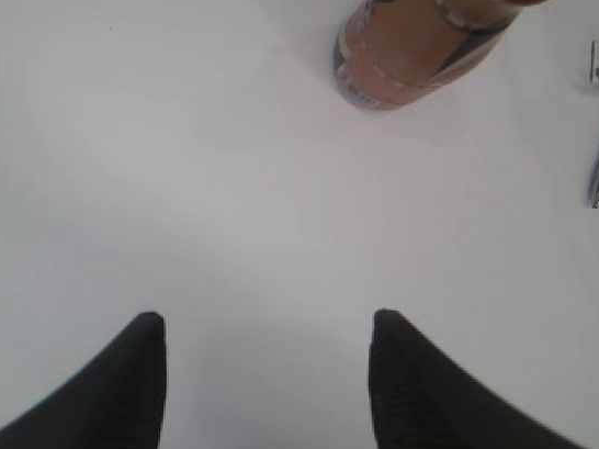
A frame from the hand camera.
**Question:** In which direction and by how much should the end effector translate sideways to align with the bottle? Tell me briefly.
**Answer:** Around 62 mm right.

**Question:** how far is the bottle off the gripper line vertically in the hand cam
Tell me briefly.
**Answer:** Shift 66 mm up to line up.

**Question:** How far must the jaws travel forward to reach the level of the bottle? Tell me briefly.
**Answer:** The bottle: 115 mm.

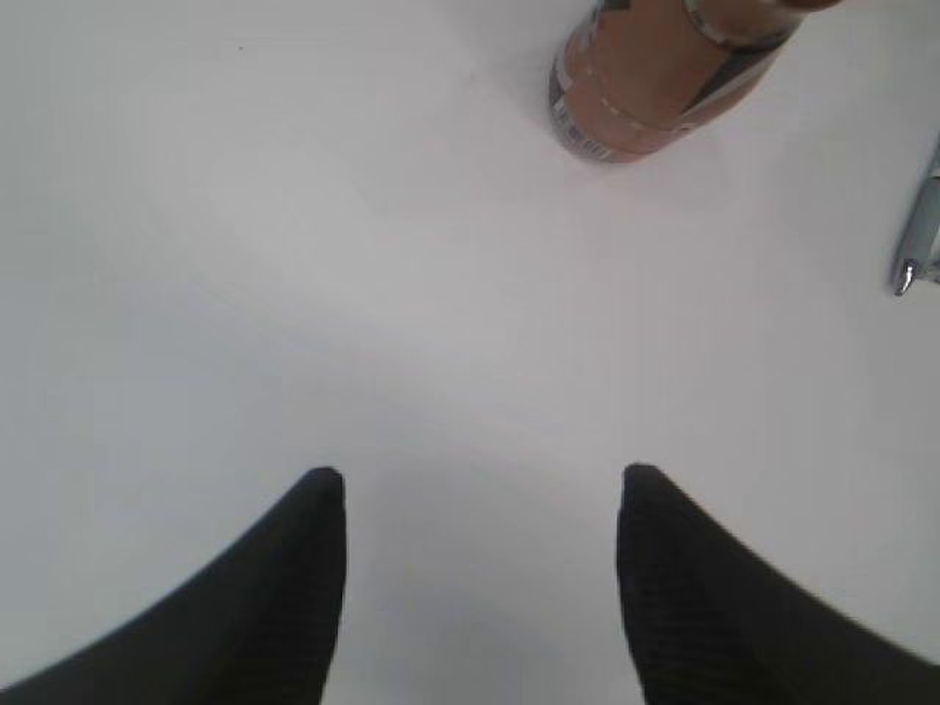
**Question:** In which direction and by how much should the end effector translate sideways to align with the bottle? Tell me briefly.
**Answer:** Around 50 mm right.

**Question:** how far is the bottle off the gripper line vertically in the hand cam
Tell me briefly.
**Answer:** Shift 67 mm up to line up.

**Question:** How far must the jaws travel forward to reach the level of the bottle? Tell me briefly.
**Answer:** The bottle: 129 mm.

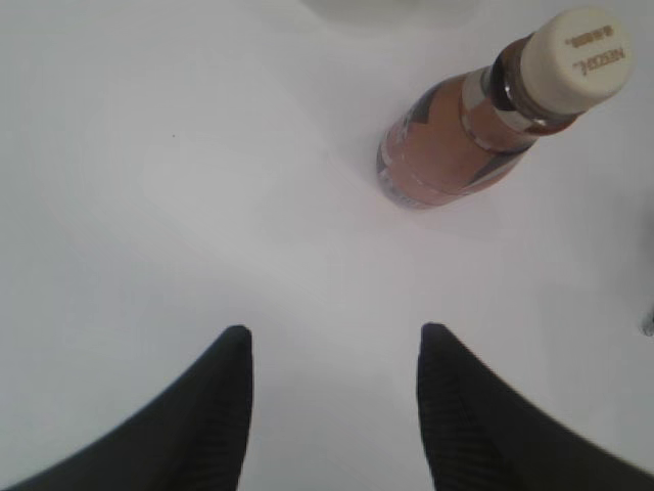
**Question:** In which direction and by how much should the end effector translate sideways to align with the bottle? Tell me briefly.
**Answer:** Around 56 mm right.

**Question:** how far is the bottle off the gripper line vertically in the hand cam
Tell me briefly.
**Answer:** Shift 37 mm up to line up.

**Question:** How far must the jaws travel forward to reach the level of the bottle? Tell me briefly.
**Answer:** The bottle: 105 mm.

